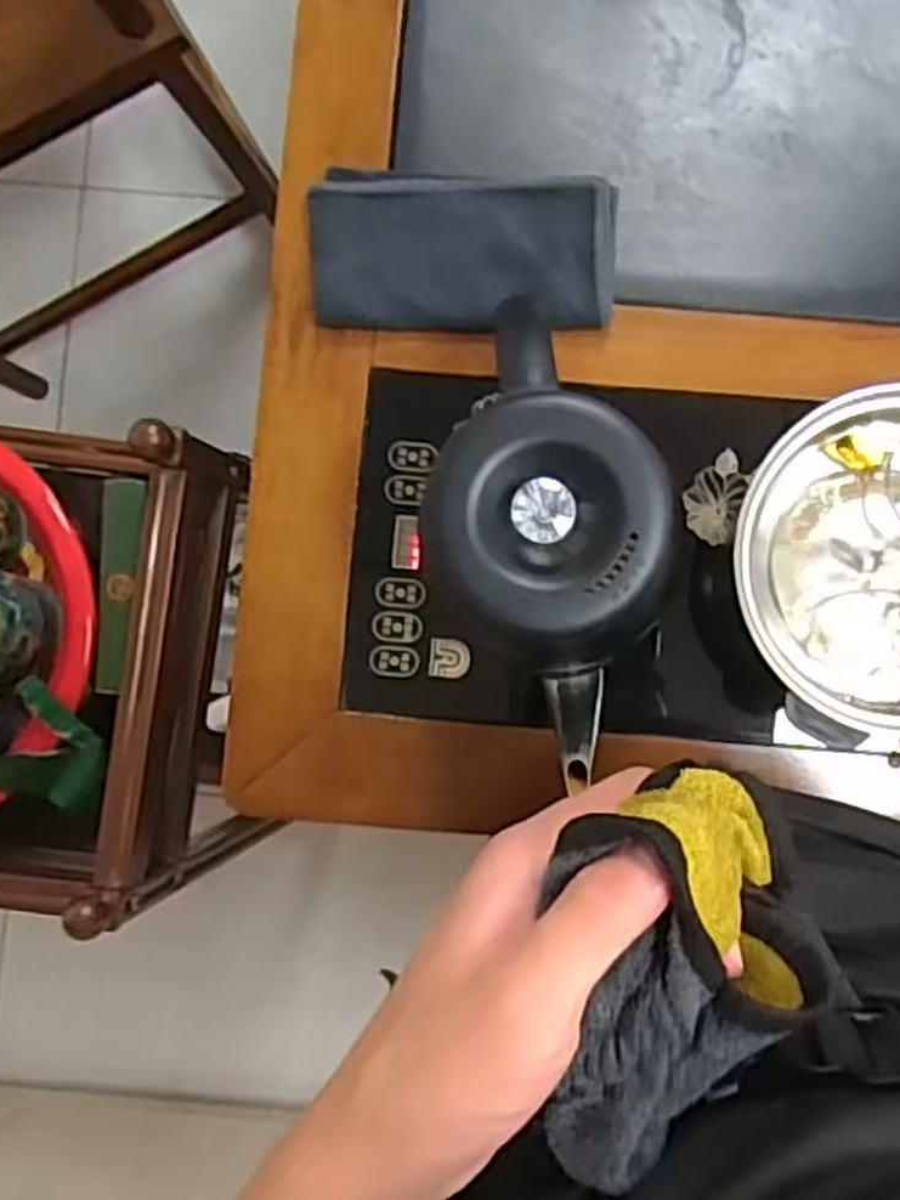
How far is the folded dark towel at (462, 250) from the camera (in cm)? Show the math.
Edge pixels: (309, 248), (616, 257)
Physical size ≈ 17.4 cm
Size in pixels = √((616 - 309)² + (257 - 248)²) = 307 px
Focal length ≈ 970 px
Distance = focal length · physical size / size in pixels = 970 · 17.4 / 307 = 55.0 cm
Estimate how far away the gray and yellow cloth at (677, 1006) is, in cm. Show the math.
Edge pixels: (652, 774), (649, 1170)
Physical size ≈ 10.3 cm
Size in pixels = √((652 - 649)² + (1170 - 774)²) = 396 px
Distance = focal length · physical size / size in pixels = 970 · 10.3 / 396 = 25.2 cm
